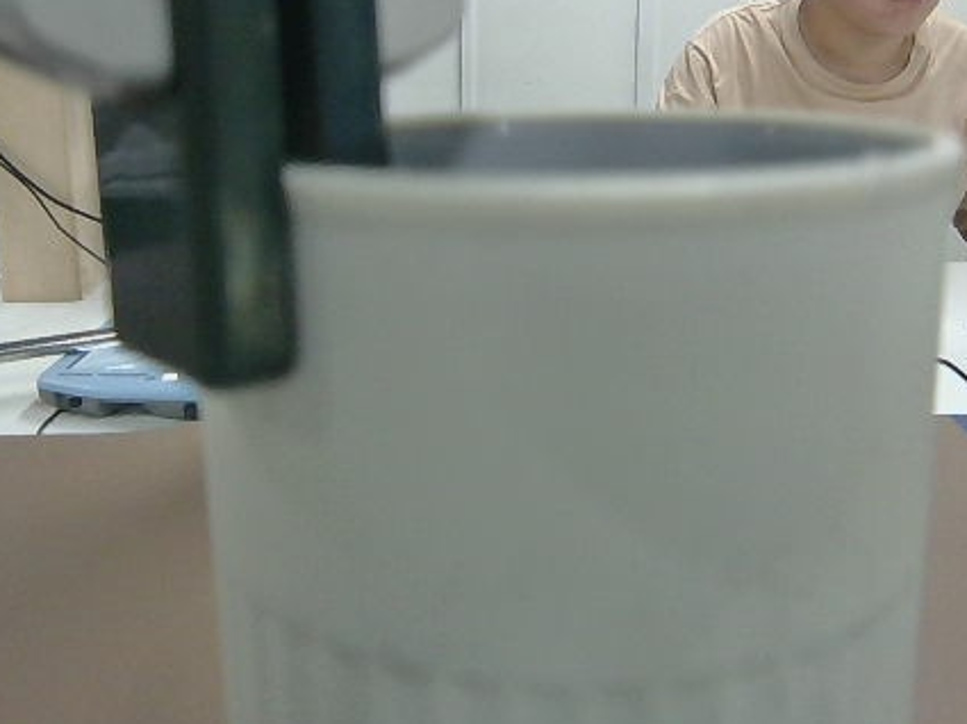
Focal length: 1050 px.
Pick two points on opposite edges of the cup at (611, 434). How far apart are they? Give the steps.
Actual size ~ 9.5 cm
Edge pixels: (205, 434), (929, 434)
Size in the image = 929 - 205 = 724 px
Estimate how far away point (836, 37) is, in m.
1.433
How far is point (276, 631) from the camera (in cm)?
12.7
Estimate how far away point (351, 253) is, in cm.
11.1
